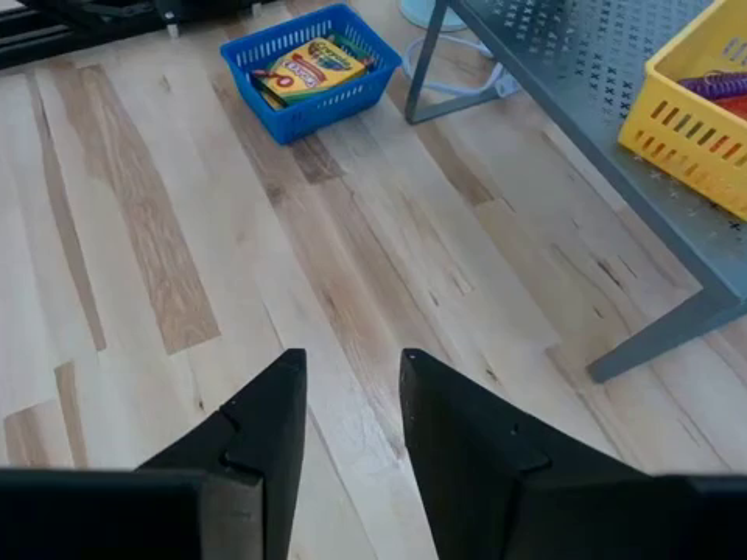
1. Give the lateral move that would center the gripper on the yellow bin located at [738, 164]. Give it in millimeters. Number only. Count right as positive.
+221
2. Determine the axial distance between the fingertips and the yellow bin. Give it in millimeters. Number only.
179
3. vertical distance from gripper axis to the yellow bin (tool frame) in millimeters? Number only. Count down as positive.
-21
